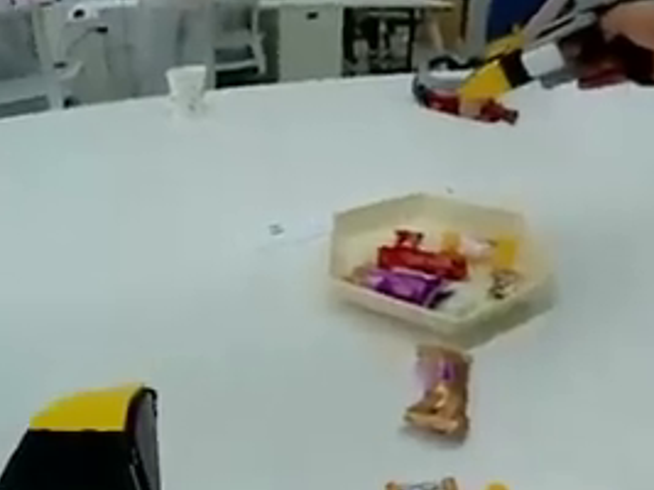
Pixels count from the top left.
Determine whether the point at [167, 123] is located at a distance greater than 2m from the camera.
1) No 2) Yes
1
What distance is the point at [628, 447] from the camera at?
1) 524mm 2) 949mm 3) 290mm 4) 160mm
3
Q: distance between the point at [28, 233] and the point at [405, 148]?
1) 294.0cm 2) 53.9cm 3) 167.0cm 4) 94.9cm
2
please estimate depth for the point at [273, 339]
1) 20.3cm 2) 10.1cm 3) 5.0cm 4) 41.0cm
4
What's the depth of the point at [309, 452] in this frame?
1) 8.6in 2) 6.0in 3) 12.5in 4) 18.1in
3
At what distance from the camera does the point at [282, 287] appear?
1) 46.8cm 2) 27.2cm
1
